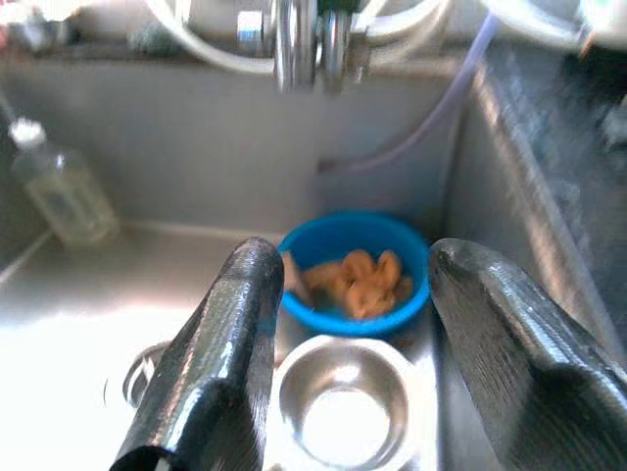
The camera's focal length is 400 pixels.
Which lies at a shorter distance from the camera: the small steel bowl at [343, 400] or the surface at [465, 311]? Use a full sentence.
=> In the comparison between the small steel bowl at [343, 400] and the surface at [465, 311], the closer to the camera is the surface at [465, 311].
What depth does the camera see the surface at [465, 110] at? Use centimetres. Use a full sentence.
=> The distance from the camera to the surface at [465, 110] is 33.0 cm.
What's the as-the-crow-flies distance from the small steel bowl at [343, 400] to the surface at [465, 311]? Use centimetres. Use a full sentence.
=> Measured point to point, the small steel bowl at [343, 400] and the surface at [465, 311] are 29.7 cm apart.
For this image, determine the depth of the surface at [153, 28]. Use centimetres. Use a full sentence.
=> From where the picture was taken, the surface at [153, 28] is about 38.0 cm away.
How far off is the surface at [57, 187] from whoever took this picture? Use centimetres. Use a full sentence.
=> The surface at [57, 187] lies at roughly 45.3 cm from the camera.
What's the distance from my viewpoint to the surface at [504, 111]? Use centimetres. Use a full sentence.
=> Looking through the camera, the surface at [504, 111] is about 24.9 cm away.
